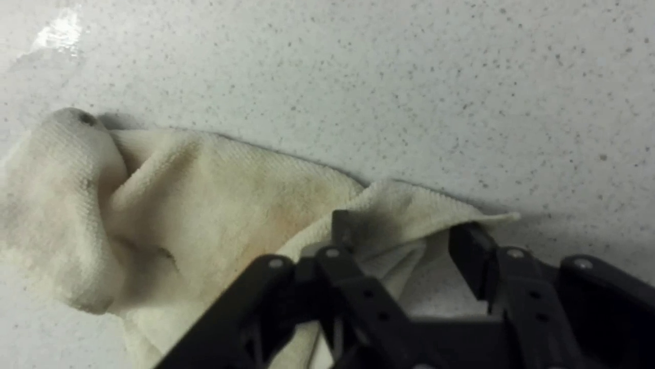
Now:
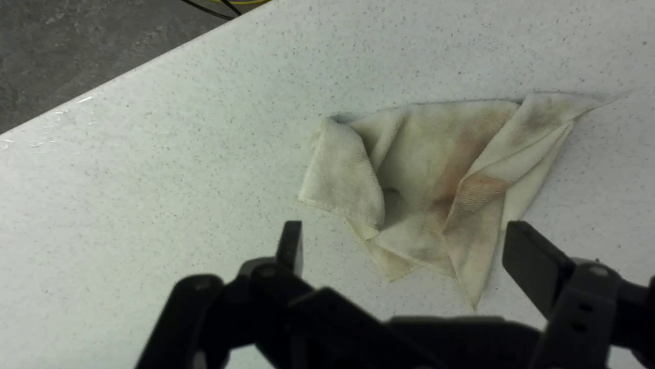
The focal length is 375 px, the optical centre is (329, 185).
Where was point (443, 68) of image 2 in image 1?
[270, 93]
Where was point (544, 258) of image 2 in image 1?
on the gripper
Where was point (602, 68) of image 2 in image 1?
[521, 177]
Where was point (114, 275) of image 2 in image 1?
out of view
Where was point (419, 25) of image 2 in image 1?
[245, 13]
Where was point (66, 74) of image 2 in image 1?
hidden
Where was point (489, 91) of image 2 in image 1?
[333, 153]
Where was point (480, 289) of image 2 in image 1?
out of view
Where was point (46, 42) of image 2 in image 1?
out of view
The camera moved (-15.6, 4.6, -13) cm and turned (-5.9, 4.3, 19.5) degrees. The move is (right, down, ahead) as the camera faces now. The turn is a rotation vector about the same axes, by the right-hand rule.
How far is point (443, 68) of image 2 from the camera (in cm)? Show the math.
In image 1: (270, 93)
Lens distortion: small
Corrected for the turn = (270, 93) rotated by (5.9, -4.3, -19.5) degrees = (204, 81)
Disparity in x = 204 - 443 = -239 px
Pixels from centre = 204 - 329 = -125 px
Depth = (focal length × move right - pixels from centre × move ahead) / disparity = (375 × (-15.6) - (-125) × (-13)) / (-239) = (-5850 - 1625) / (-239) = -7475 / (-239) = 31.3 cm
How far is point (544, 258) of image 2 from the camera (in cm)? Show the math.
In image 1: it moves with the camera, so can't triangulate
Depth ≈ 12.9 cm
